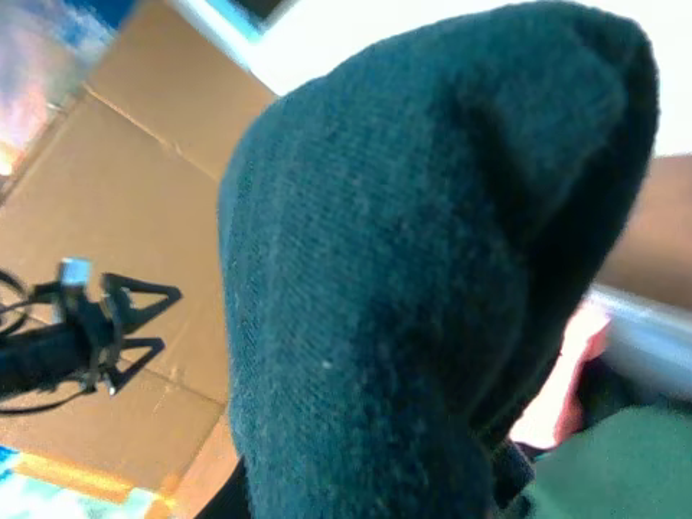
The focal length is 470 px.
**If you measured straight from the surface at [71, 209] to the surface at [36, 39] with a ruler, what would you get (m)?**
About 0.293m apart.

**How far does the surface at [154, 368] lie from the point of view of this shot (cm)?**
Its depth is about 95.2cm.

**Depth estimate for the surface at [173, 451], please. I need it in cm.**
About 99.6cm from the camera.

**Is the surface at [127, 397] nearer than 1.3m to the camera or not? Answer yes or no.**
Yes.

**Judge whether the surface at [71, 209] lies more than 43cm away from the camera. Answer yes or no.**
Yes.

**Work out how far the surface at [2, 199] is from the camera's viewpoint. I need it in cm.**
I'd say 81.5cm.

